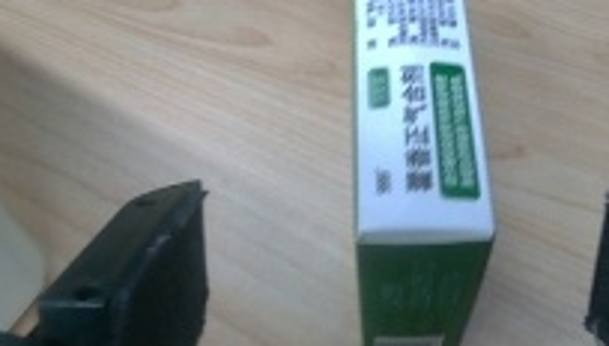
The distance from the camera to the spot at pixel (102, 76) is 11.0 in.
The estimated depth of the spot at pixel (550, 237) from the camera is 8.8 in.
The segment joining the spot at pixel (568, 296) and the spot at pixel (102, 76) has a length of 8.0 in.
Of the spot at pixel (568, 296) and the spot at pixel (452, 7), the camera is farther from the spot at pixel (568, 296).
Along the camera's viewing axis, the spot at pixel (461, 275) is 5.4 in out.
